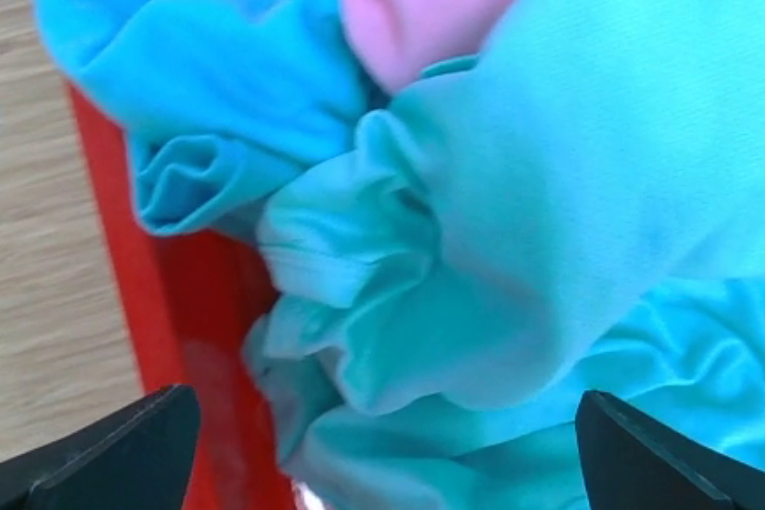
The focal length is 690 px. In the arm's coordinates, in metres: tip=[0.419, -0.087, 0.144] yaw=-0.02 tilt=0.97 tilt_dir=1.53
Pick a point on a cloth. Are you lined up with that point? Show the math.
Cloth: at (148, 32)
Spot straight below the gripper: (379, 404)
Error right in the image: about -0.060 m
Error up in the image: about 0.095 m
Image right, in the arm's axes = (cos(yaw), sin(yaw)) = (cos(-0.02), sin(-0.02)) = (1.000, -0.020)
Image up, in the arm's axes = (-sin(yaw), cos(yaw)) = (0.020, 1.000)
Move = error right * image right + error up * image up = -0.060 * (1.000, -0.020) + 0.095 * (0.020, 1.000) = (-0.058, 0.096) m
New position = tip + move = (0.419, -0.087) + (-0.058, 0.096) = (0.361, 0.009) m
Length of the move = sqrt((-0.058)^2 + 0.096^2) = 0.112 m
Lined up (within 0.02 m)? 0.112 >= 0.02, so no
